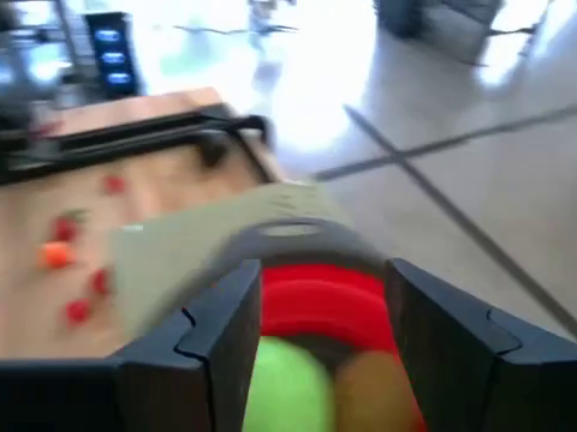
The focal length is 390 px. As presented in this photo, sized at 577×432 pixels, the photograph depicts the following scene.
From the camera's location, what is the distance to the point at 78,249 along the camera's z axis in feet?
1.668

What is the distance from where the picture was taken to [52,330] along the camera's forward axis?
0.430m

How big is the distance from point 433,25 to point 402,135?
1.577 m

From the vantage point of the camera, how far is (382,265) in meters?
0.254

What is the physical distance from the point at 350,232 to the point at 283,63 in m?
2.792

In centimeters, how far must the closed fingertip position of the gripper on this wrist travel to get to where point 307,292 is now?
14.9

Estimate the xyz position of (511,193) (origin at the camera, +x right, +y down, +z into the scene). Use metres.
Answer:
(1.110, -0.111, 1.915)

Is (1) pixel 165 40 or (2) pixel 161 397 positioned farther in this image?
(1) pixel 165 40

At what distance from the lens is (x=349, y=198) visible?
1.848m

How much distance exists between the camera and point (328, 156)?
2.082 meters

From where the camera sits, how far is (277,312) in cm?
24.8

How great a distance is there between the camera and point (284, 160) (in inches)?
80.31

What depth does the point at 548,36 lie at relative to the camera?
3.325 meters

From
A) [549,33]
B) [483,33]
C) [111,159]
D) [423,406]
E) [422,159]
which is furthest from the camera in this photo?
[549,33]

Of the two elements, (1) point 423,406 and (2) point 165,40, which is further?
(2) point 165,40

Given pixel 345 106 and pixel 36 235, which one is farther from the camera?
pixel 345 106

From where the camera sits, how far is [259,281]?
0.099 meters

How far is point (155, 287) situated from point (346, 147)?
6.332 ft

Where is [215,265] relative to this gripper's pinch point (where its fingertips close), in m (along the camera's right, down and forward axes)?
(-0.057, 0.012, 0.134)

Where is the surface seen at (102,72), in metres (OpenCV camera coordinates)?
(-1.007, -0.780, 2.129)

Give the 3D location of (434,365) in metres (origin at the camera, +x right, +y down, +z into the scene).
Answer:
(0.029, 0.030, 0.077)

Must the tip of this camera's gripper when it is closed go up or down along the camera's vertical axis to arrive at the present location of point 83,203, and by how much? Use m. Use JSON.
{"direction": "up", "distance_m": 0.037}

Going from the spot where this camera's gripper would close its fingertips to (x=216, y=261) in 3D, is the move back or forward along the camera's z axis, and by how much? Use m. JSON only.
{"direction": "forward", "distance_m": 0.138}

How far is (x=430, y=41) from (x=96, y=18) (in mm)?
2531

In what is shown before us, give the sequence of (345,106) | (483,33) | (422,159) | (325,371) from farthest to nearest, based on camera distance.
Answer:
1. (483,33)
2. (345,106)
3. (422,159)
4. (325,371)

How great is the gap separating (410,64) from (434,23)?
620 mm

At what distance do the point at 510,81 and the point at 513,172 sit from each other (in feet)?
3.686
